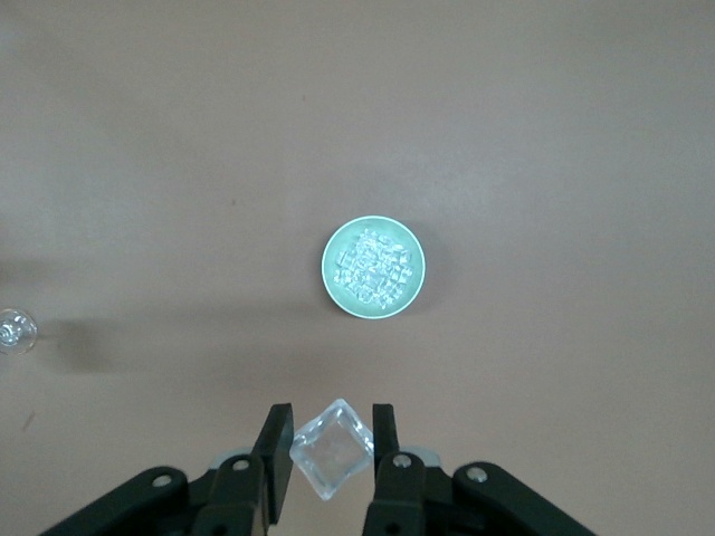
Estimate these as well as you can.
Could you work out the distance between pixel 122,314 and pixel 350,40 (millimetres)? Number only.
509
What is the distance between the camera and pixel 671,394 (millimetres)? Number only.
621
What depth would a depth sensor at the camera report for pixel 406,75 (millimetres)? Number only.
594
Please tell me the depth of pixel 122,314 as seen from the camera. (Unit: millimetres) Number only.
630
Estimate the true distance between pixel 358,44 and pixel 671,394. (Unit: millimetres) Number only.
671
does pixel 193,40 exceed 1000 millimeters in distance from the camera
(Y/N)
N.
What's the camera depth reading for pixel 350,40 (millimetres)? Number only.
591
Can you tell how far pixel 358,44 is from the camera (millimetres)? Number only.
592
